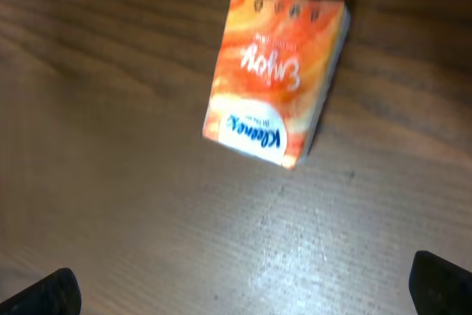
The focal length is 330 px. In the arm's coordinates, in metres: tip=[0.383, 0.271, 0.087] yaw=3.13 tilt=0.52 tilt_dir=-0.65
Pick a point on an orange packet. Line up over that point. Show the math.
Orange packet: pixel (285, 28)
Where the gripper would land: (308, 211)
Error right in the image ≈ -0.005 m
Error up in the image ≈ 0.088 m
Image right, in the arm's axes = (cos(yaw), sin(yaw)) = (cos(3.13), sin(3.13)) = (-1.000, 0.012)
Image up, in the arm's axes = (-sin(yaw), cos(yaw)) = (-0.012, -1.000)
Move = error right × image right + error up × image up = -0.005 × (-1.000, 0.012) + 0.088 × (-0.012, -1.000) = (0.004, -0.088) m
Goal = tip + move = (0.383, 0.271) + (0.004, -0.088) = (0.387, 0.183) m
Distance to move = √(0.004² + (-0.088)²) = 0.088 m
Lined up before the move (within 0.02 m)? 0.088 ≥ 0.02, so no
